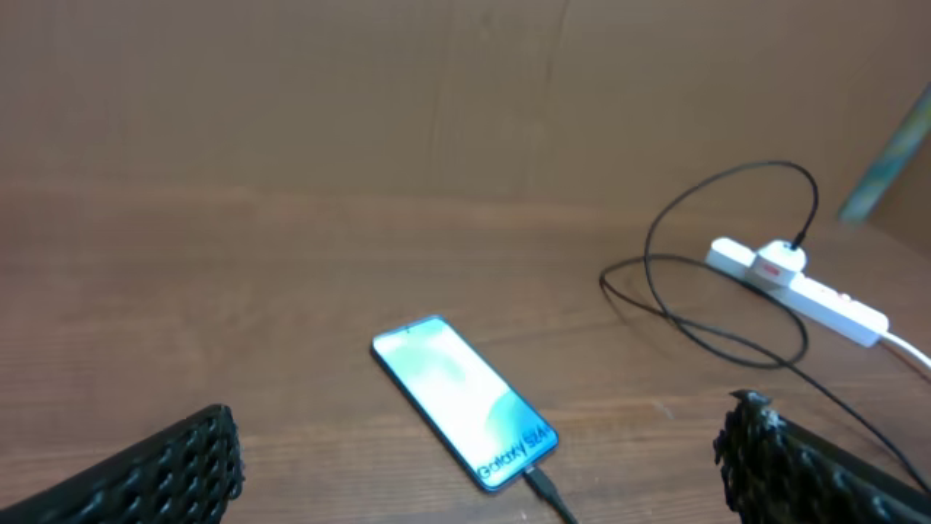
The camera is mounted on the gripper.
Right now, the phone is ten inches from the gripper tips.
